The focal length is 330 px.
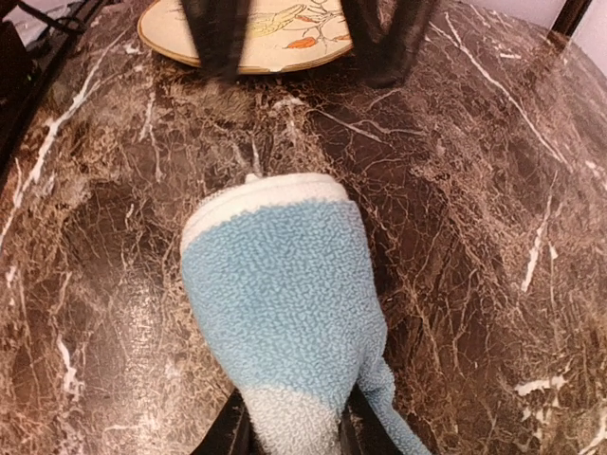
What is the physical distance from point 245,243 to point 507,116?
0.245m

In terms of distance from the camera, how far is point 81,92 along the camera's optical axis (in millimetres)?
204

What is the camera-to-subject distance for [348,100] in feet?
0.665

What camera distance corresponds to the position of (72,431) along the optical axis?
105mm

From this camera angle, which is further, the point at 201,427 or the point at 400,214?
the point at 400,214

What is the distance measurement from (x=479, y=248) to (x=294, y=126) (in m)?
0.128

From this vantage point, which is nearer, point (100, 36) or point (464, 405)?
point (464, 405)

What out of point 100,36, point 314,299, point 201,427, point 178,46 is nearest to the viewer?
point 314,299

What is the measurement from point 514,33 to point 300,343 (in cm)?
45.4

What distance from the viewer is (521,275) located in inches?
5.91

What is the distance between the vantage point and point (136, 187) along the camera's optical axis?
16.5 centimetres

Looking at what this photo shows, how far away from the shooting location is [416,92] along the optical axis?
213 mm

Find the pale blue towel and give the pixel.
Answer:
[280, 303]

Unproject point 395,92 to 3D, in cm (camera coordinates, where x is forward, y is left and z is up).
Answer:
(21.1, -7.2, 9.7)

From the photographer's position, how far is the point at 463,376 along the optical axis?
0.126 m

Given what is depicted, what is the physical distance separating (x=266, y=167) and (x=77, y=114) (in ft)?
0.506

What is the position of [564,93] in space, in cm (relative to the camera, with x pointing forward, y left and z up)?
(24.6, -29.3, 14.6)

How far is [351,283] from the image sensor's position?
8.4 cm
